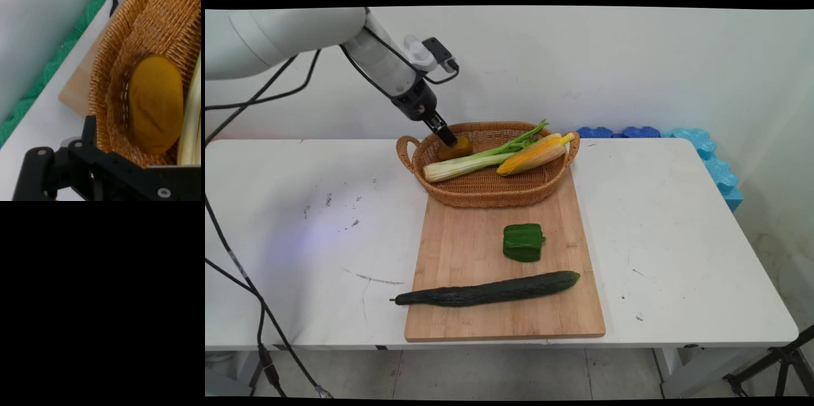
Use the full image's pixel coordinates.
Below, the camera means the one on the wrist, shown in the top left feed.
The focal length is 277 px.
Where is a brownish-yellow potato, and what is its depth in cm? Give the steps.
Location: (155, 102)
Edge pixels: (152, 155), (158, 54)
Span in pixels = √((158 - 152)² + (155 - 54)²) = 101 px
Physical span ≈ 9.1 cm
Depth = focal length × physical span / span in pixels = 277 × 9.1 / 101 = 25.0 cm
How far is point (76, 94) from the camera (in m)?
0.31
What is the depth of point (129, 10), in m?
0.24
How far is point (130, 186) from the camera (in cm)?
9.8
